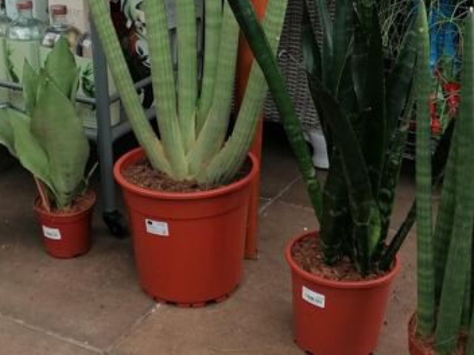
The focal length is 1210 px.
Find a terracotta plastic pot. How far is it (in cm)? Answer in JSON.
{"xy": [187, 237], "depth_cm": 236.2}
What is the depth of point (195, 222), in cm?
234.7
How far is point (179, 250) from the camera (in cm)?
237.7
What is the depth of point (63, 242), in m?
2.598
